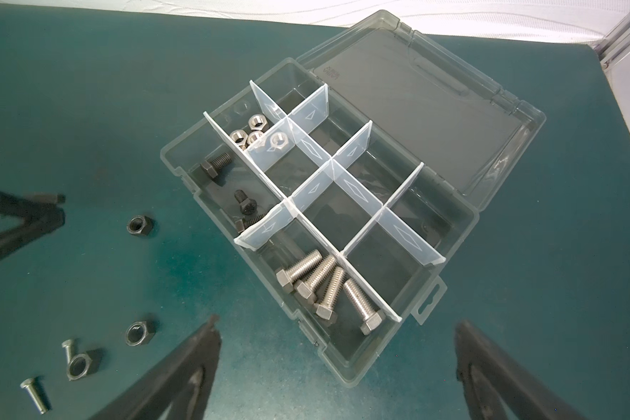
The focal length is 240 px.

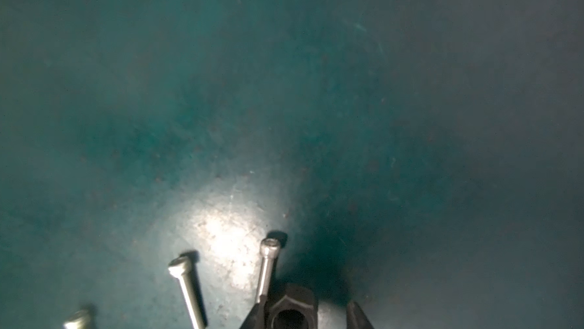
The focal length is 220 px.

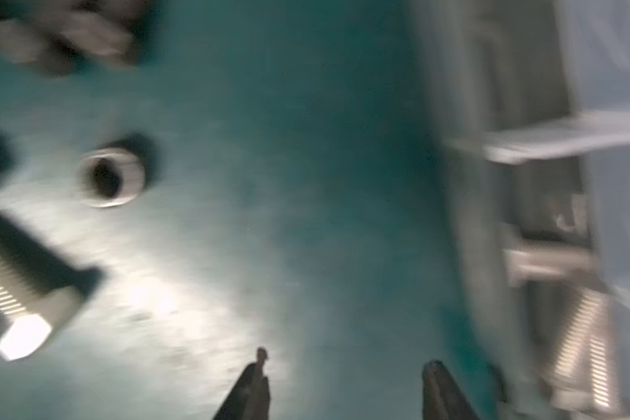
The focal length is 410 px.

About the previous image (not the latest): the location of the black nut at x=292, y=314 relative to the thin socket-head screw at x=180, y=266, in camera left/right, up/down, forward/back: 49 millimetres to the right, 21 millimetres down and 3 millimetres forward
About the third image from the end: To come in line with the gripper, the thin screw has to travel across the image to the right.
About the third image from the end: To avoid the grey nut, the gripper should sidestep right.
